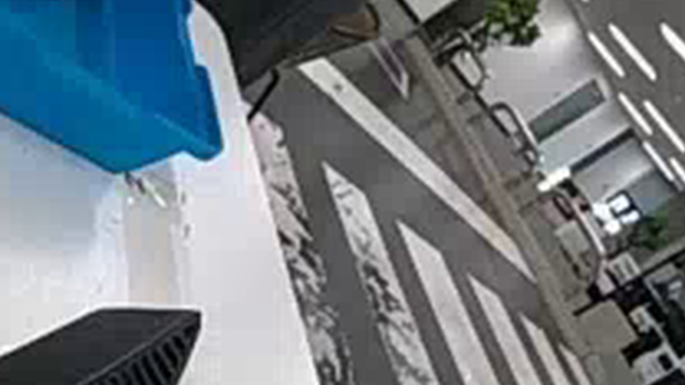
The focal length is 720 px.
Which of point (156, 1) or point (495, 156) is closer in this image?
point (156, 1)

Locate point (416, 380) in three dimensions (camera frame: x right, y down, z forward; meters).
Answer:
(0.312, 0.751, 2.968)

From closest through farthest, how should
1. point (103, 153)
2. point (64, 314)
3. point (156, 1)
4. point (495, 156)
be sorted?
point (64, 314)
point (103, 153)
point (156, 1)
point (495, 156)

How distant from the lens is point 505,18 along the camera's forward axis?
5489 millimetres

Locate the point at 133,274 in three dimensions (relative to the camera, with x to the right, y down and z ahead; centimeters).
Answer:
(-13.8, 5.4, 52.0)

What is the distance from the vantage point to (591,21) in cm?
580.0

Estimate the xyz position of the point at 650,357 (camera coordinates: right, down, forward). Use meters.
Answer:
(2.856, 1.536, 6.452)

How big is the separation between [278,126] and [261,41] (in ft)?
5.38

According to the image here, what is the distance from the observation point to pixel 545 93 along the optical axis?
593.8 cm

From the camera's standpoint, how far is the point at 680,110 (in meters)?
6.00

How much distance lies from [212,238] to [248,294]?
0.185ft

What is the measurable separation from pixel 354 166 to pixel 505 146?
2169mm

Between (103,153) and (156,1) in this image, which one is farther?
(156,1)

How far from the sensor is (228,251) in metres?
0.65

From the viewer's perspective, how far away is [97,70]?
0.63 m

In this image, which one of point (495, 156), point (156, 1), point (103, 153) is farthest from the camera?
point (495, 156)

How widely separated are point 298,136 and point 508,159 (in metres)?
2.77

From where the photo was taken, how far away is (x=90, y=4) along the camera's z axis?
684 millimetres

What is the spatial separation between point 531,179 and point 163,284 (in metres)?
5.47

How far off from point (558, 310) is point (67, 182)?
5.97m

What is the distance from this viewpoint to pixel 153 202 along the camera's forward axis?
0.59m

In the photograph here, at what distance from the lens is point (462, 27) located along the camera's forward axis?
18.127 feet
